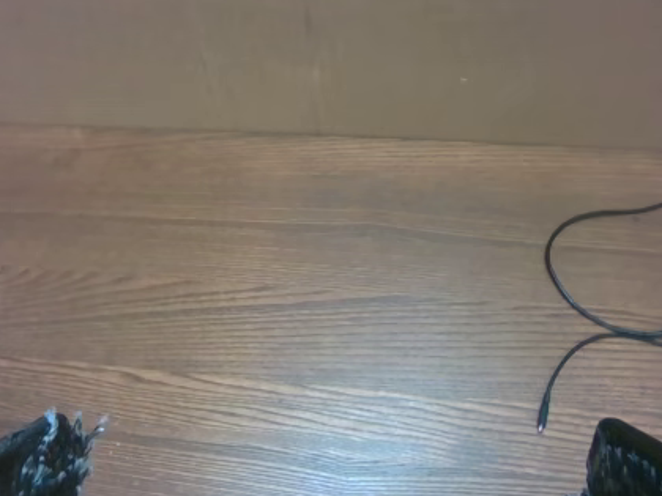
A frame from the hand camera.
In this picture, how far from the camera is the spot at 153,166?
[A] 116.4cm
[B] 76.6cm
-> B
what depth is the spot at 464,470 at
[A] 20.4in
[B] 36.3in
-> A
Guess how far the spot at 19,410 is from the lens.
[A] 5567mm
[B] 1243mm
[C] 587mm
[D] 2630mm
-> C
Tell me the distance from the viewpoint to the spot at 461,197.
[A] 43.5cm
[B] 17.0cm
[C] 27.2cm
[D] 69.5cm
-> D
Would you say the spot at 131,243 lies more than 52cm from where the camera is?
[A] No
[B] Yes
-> B
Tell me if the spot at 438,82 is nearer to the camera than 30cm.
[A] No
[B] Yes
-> A
